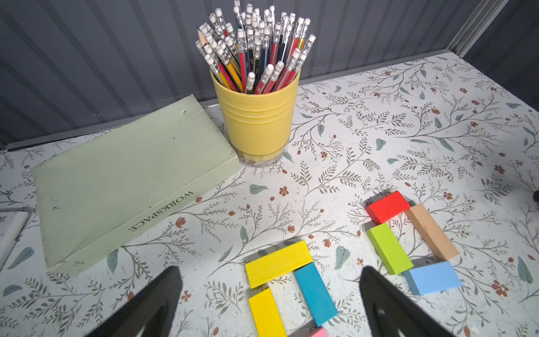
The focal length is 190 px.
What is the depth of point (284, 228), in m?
0.293
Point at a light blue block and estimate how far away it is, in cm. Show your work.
Position in the image: (429, 279)
Endpoints: (408, 284), (456, 273)
Size in the image = √((456 − 408)² + (284 − 273)²) = 49 px
True size ≈ 6.5 cm
Distance = focal length × true size ÷ size in the image = 190 × 6.5 ÷ 49 = 25.2 cm
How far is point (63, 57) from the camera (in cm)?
32.4
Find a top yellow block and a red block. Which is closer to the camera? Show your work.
Top yellow block: pixel (290, 257), depth ≈ 26.0 cm
Red block: pixel (394, 204), depth ≈ 29.8 cm
Comparison: 26.0 < 29.8
Closer to the camera: top yellow block
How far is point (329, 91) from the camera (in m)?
0.455
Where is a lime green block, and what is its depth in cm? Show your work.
Position in the image: (392, 253)
Endpoints: (379, 255), (399, 243)
Size in the image = √((399 − 379)² + (255 − 243)²) = 23 px
True size ≈ 3.3 cm
Distance = focal length × true size ÷ size in the image = 190 × 3.3 ÷ 23 = 27.3 cm
